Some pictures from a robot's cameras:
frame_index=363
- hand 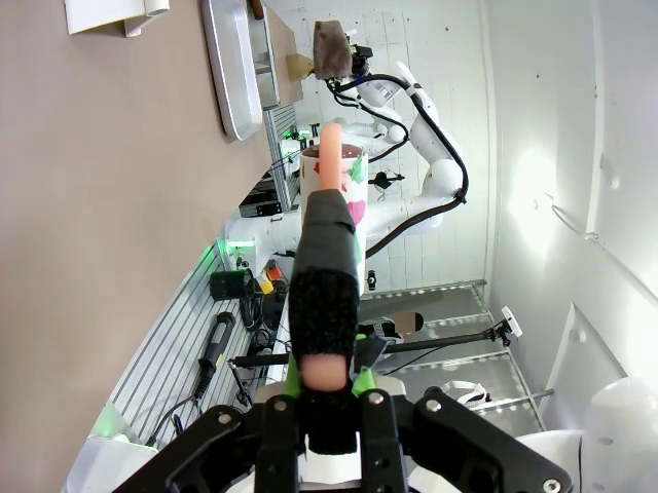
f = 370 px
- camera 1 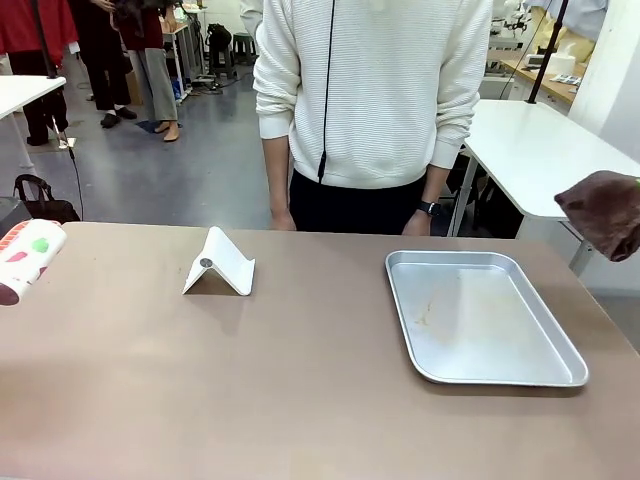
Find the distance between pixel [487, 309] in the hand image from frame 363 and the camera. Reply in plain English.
I'd estimate 443 cm.
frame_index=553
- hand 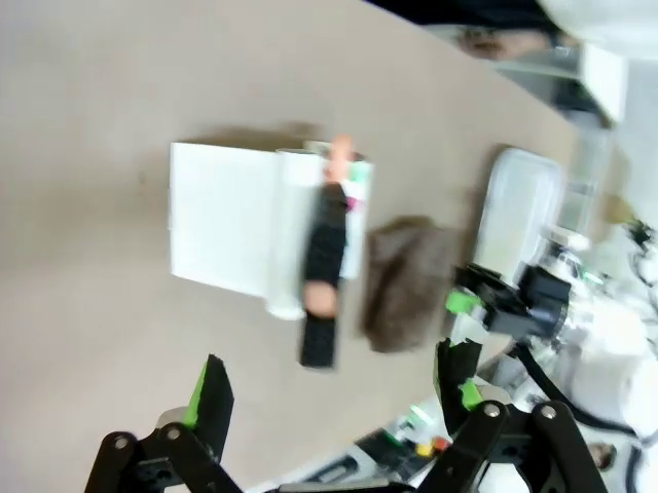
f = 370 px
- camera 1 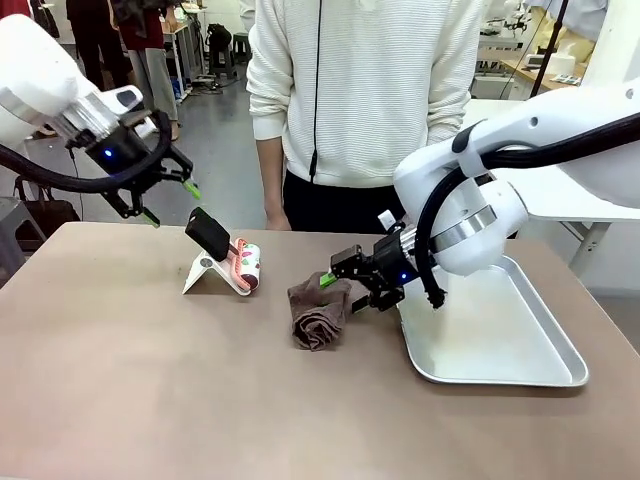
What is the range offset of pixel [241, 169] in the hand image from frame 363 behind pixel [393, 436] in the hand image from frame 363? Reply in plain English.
75 cm farther.
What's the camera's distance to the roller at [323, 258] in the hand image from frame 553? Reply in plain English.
Around 18 cm.
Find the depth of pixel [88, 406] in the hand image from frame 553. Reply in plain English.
It's 26 cm away.
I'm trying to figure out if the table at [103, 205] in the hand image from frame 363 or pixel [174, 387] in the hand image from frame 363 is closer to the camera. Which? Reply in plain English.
The nearer one is the table at [103, 205] in the hand image from frame 363.
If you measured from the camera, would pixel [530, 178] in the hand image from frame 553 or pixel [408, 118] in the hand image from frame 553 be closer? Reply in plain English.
Pixel [408, 118] in the hand image from frame 553 sits closer.
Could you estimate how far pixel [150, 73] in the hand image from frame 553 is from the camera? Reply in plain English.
Roughly 21 cm from the viewpoint.
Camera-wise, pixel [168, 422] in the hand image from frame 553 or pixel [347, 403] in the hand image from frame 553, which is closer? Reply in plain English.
Pixel [168, 422] in the hand image from frame 553 is nearer.
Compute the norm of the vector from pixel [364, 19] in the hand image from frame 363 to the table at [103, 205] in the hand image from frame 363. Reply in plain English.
I'd say 412 cm.
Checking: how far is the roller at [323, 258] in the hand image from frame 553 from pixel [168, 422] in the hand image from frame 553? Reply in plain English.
Estimated: 11 cm.
